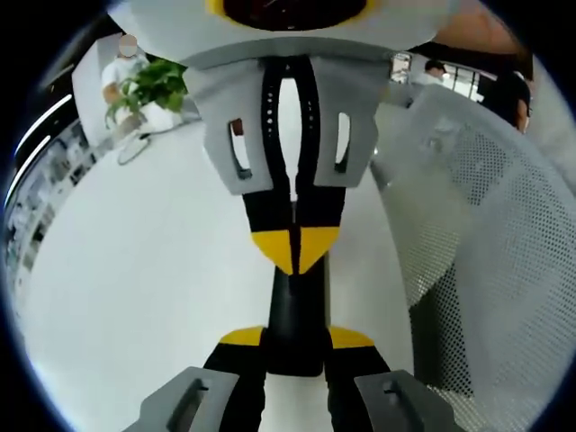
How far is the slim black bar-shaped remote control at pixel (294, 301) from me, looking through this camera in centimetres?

Approximately 13.3 centimeters.

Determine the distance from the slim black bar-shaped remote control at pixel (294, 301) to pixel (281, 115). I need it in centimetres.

Close to 43.3 centimeters.

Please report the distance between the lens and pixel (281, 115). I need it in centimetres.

40.6 centimeters.

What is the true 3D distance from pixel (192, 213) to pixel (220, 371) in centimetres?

approx 19.1 centimeters

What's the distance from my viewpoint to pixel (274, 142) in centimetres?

Close to 8.2 centimeters.

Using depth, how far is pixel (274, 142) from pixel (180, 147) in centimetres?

About 39.5 centimeters.

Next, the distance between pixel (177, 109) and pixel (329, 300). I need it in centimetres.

~64.6 centimeters

